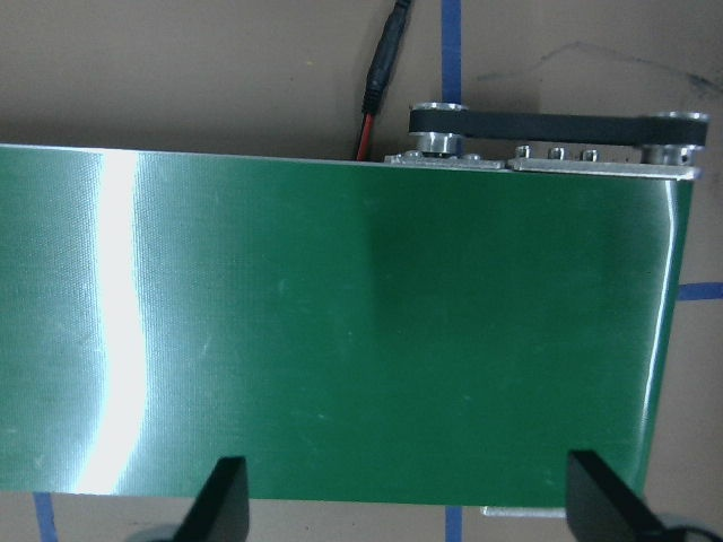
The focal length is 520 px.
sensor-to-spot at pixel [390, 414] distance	23.3 centimeters.
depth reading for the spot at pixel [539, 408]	23.6 centimeters.
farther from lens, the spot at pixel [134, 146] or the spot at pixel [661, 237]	The spot at pixel [134, 146].
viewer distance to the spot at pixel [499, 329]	22.9 centimeters.
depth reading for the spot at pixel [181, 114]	27.6 centimeters.
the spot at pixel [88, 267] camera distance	21.8 centimeters.
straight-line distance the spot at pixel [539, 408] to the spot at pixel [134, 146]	24.2 centimeters.
